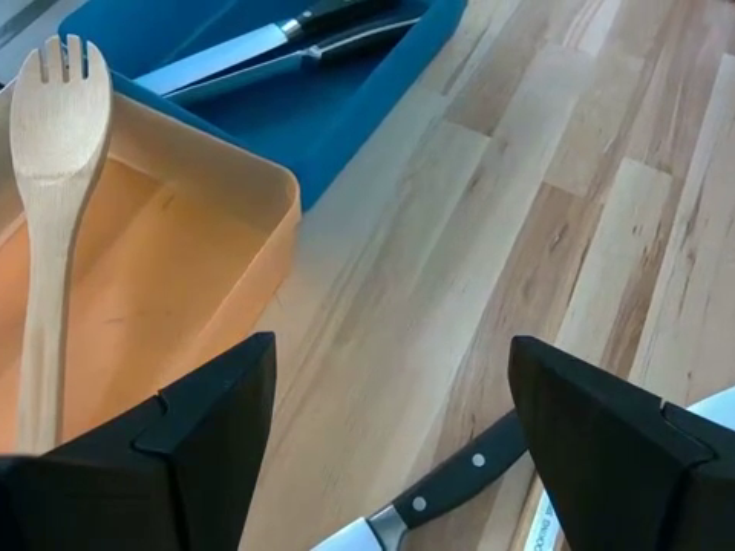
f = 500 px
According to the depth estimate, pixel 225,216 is 32 cm from the camera.
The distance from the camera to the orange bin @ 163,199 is 32 cm.
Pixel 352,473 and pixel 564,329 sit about 15 cm from each other.
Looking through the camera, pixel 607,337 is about 30 cm away.
